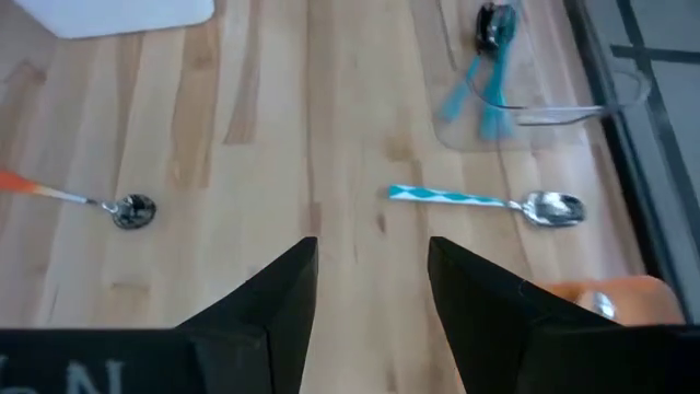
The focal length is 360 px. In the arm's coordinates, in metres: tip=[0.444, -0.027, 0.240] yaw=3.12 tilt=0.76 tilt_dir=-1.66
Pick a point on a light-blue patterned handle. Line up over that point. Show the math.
Light-blue patterned handle: pixel (401, 192)
Where the gripper would land: (343, 312)
Offset right in the image ≈ 0.058 m
Offset up in the image ≈ 0.115 m
Image right, in the arm's axes = (cos(yaw), sin(yaw)) = (cos(3.12), sin(3.12)) = (-1.000, 0.022)
Image up, in the arm's axes = (-sin(yaw), cos(yaw)) = (-0.022, -1.000)
Move = offset right × image right + offset up × image up = 0.058 × (-1.000, 0.022) + 0.115 × (-0.022, -1.000) = (-0.061, -0.114) m
Target = tip + move = (0.444, -0.027) + (-0.061, -0.114) = (0.383, -0.141) m
Distance to move = √((-0.061)² + (-0.114)²) = 0.129 m
Lined up before moving (within 0.02 m)? 0.129 ≥ 0.02, so no
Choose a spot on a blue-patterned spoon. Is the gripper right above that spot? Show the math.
Blue-patterned spoon: pixel (552, 209)
Where the gripper would land: (343, 312)
Offset right in the image ≈ 0.211 m
Offset up in the image ≈ 0.099 m
Image right, in the arm's axes = (cos(yaw), sin(yaw)) = (cos(3.12), sin(3.12)) = (-1.000, 0.022)
Image up, in the arm's axes = (-sin(yaw), cos(yaw)) = (-0.022, -1.000)
Move = offset right × image right + offset up × image up = 0.211 × (-1.000, 0.022) + 0.099 × (-0.022, -1.000) = (-0.213, -0.094) m
Target = tip + move = (0.444, -0.027) + (-0.213, -0.094) = (0.231, -0.121) m
Distance to move = √((-0.213)² + (-0.094)²) = 0.233 m
Lined up (within 0.02 m)? 0.233 ≥ 0.02, so no
